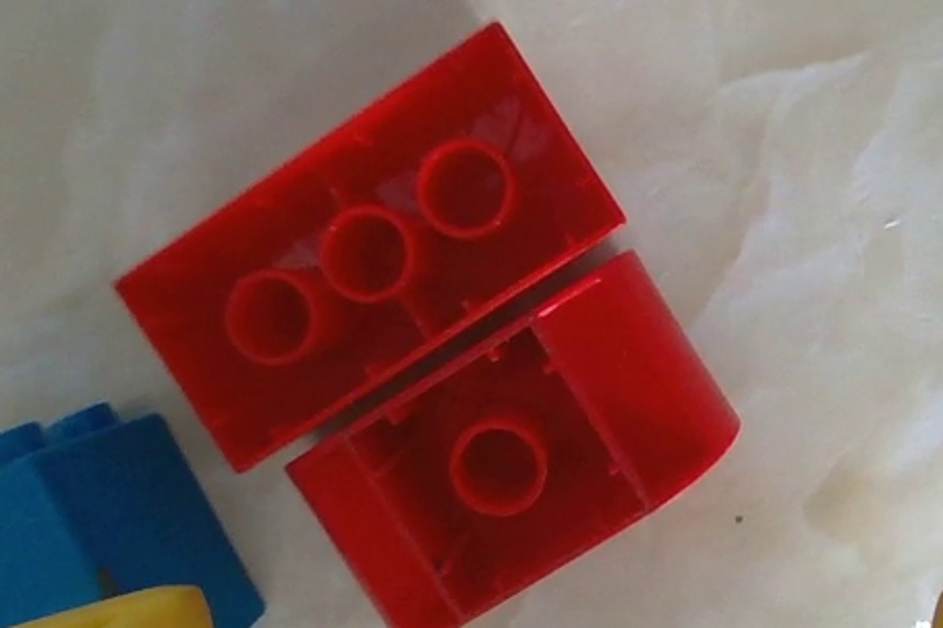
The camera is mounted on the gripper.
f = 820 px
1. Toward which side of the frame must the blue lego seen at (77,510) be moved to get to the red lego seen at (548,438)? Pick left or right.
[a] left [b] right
b
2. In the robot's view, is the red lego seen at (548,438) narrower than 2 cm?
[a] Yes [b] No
b
